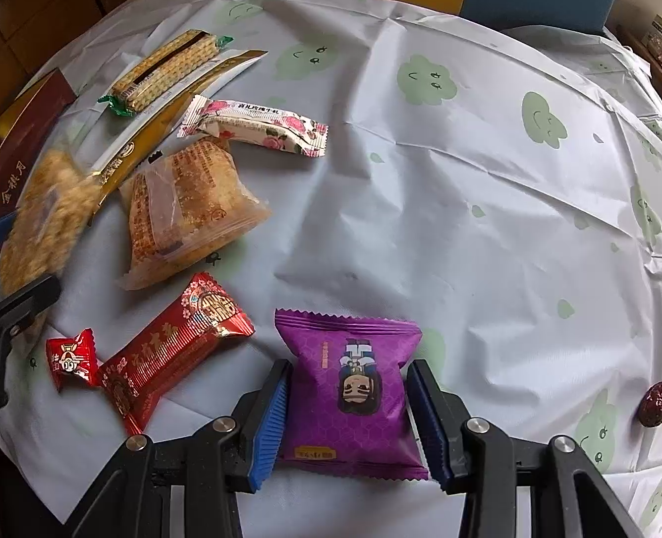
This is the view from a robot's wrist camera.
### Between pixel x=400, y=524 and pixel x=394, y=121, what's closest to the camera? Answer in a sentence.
The nearer one is pixel x=400, y=524.

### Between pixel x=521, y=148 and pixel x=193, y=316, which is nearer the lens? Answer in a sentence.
Pixel x=193, y=316 is closer.

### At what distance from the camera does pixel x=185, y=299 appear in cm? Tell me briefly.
Depth: 11.6 cm.

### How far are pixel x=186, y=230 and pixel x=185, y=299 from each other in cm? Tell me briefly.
Close to 2.8 cm.

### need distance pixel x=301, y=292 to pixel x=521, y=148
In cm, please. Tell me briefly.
Somewhere around 16.8 cm.

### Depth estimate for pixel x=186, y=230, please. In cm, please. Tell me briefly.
11.5 cm or so.

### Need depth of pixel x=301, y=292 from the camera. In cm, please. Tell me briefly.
About 13.2 cm from the camera.

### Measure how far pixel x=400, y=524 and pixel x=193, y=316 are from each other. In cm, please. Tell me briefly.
Roughly 12.5 cm.

